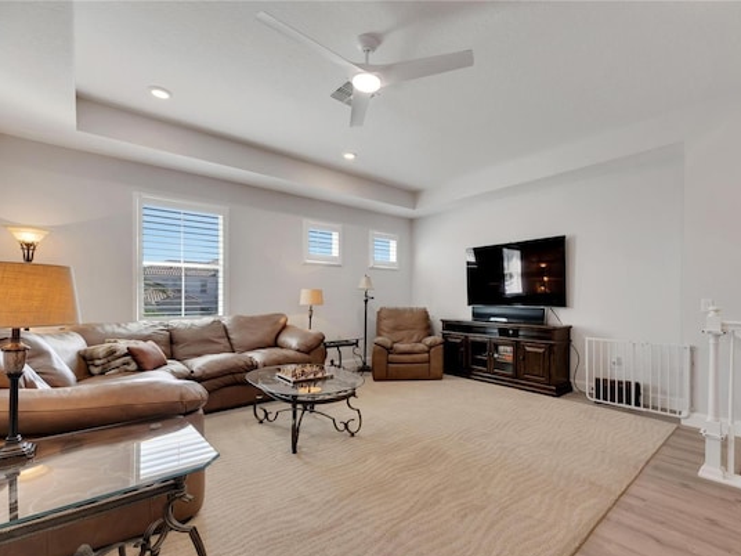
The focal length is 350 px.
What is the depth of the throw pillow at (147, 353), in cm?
328.1
